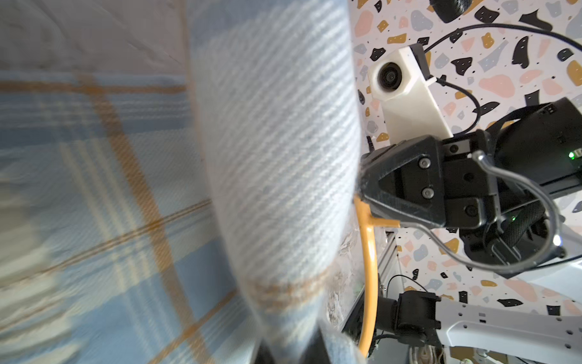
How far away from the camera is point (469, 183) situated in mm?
158

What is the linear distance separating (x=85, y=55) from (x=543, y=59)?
77.7cm

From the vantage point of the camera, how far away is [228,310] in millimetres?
220

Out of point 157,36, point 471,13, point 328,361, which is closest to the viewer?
point 328,361

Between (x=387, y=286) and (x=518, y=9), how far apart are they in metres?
0.684

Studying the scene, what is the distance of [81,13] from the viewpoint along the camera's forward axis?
0.175 m

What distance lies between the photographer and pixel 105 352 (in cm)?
14.6

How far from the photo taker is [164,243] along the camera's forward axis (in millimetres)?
183

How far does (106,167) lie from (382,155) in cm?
20.4

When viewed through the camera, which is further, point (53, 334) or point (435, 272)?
point (435, 272)

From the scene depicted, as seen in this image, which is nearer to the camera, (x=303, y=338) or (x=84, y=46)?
(x=303, y=338)

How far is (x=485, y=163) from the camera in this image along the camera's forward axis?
15.3 cm

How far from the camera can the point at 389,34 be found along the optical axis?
619mm

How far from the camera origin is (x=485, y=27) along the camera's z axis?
506 millimetres

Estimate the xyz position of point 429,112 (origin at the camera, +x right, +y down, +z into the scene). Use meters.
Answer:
(0.117, -0.054, 0.183)

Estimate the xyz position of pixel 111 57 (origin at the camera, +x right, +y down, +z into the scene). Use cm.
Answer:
(-14.9, -9.7, 18.6)

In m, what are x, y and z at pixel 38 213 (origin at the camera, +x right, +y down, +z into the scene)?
(-0.154, 0.018, 0.133)

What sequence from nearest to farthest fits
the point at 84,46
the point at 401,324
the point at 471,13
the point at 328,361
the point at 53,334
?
the point at 328,361 < the point at 53,334 < the point at 84,46 < the point at 401,324 < the point at 471,13

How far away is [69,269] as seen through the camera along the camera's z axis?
140 mm

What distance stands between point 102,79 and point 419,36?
0.699m

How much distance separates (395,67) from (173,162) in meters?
0.207

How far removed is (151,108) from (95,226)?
0.099 m
